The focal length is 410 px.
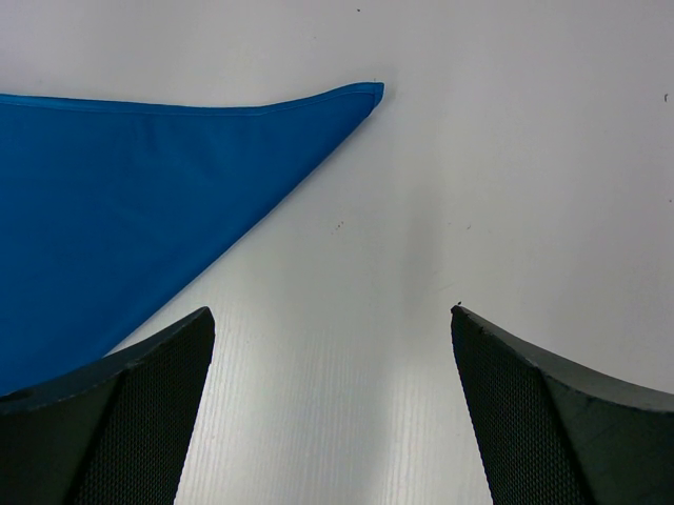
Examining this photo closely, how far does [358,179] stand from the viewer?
1.122 feet

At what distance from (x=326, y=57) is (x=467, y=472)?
35.7 centimetres

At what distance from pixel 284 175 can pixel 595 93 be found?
26.7 cm

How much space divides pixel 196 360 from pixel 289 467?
22.7 centimetres

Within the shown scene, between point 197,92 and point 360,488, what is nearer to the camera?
point 360,488

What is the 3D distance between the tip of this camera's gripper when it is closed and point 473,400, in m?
0.056

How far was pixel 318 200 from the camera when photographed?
1.122 feet

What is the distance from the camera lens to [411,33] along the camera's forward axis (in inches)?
14.12

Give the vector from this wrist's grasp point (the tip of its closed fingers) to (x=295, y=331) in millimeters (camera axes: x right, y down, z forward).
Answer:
(-30, 42, 179)

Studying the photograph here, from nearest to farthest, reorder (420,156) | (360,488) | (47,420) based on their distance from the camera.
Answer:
(47,420) → (360,488) → (420,156)

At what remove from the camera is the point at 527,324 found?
0.316 metres

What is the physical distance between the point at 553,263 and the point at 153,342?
0.307 metres

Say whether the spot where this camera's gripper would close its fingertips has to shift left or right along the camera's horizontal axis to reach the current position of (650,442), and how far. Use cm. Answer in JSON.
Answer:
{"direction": "right", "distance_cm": 4.4}

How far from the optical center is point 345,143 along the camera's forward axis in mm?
347

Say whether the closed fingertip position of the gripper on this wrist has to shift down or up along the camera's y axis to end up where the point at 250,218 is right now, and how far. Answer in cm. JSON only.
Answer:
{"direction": "up", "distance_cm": 5.0}

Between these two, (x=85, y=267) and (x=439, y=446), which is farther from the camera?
(x=85, y=267)

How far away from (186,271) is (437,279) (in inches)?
8.02

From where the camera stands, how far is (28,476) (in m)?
0.060

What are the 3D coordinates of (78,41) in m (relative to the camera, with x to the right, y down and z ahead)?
(-0.242, -0.200, 0.384)

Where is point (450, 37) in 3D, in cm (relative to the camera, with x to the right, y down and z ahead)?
(10.0, -18.8, 35.5)

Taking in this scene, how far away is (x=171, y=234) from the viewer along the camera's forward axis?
345 millimetres

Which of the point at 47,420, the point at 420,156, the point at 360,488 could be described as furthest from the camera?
the point at 420,156

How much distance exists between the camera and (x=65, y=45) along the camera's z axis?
0.384m

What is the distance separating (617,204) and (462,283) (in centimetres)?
13.9

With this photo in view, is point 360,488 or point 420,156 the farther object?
point 420,156

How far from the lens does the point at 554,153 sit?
0.334 metres

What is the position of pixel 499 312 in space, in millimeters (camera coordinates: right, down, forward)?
(128, 46, 319)
